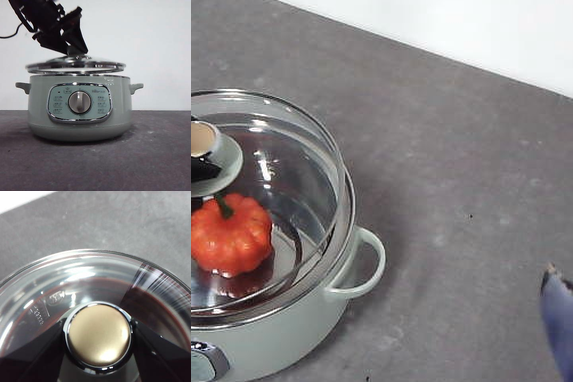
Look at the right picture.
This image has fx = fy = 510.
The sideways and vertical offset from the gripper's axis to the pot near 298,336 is 5.5 centimeters to the left and 21.3 centimeters down.
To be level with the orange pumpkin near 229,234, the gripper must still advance 31.1 centimeters.
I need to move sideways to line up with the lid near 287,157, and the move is 7.5 centimeters to the left.
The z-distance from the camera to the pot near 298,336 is 44.8 centimeters.
